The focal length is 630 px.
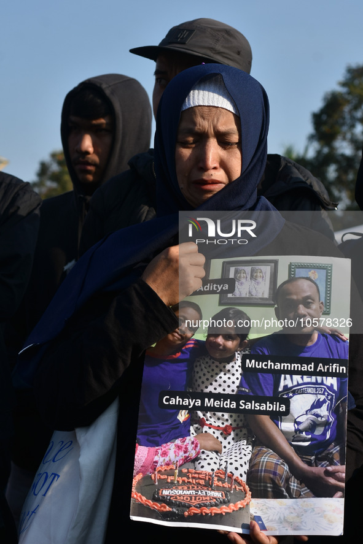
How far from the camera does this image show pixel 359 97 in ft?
61.6

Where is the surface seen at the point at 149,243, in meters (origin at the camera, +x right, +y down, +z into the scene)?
(-0.09, -0.08, 1.76)

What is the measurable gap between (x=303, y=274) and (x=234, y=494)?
0.58 meters

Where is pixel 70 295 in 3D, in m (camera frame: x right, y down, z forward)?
(-0.33, 0.07, 1.84)

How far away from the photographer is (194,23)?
9.48 feet

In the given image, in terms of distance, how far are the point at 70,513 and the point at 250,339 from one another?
67 cm

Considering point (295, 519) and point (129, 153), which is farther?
point (129, 153)

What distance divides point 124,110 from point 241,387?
2356 mm

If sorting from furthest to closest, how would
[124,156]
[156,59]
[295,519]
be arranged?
1. [124,156]
2. [156,59]
3. [295,519]

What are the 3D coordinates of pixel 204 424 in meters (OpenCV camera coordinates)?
(0.06, 0.39, 1.60)

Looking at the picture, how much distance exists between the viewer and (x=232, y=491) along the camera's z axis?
5.12ft

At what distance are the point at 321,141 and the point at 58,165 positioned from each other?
11.2 m

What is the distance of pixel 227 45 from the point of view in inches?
111

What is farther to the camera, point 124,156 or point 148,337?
point 124,156

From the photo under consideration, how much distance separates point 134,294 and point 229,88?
68 cm

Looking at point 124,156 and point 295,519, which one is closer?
point 295,519

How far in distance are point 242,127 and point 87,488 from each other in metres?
1.10

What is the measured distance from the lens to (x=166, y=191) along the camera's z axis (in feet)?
6.44

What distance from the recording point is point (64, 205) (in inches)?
140

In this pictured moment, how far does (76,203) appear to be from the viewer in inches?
137

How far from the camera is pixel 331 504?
1518mm

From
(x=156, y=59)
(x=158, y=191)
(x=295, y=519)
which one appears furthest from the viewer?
(x=156, y=59)

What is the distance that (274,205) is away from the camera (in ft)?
7.77
